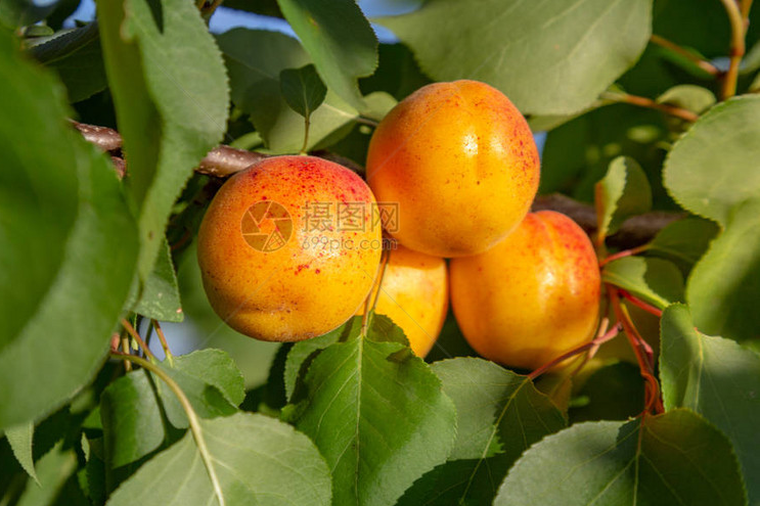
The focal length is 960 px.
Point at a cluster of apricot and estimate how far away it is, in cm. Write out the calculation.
Location: (428, 216)
Endpoints: (200, 234), (587, 237)
Size in the image = sqrt((587 - 200)^2 + (237 - 234)^2) = 387 px
Real size: about 10.2 cm
Distance from the camera = focal length * real size / size in the image = 960 * 10.2 / 387 = 25.3 cm
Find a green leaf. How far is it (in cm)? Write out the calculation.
Location: (229, 476)
Endpoints: (110, 497), (325, 464)
Size in the image = sqrt((325 - 110)^2 + (497 - 464)^2) = 218 px
Real size: about 5.2 cm
Distance from the camera = focal length * real size / size in the image = 960 * 5.2 / 218 = 22.9 cm
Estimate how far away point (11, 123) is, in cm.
16.0
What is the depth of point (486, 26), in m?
0.31
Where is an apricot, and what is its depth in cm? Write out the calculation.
Location: (289, 248)
Endpoints: (230, 324), (349, 171)
Size in the image = sqrt((349 - 230)^2 + (324 - 171)^2) = 194 px
Real size: about 4.8 cm
Distance from the camera = focal length * real size / size in the image = 960 * 4.8 / 194 = 23.8 cm
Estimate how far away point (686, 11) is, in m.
0.38
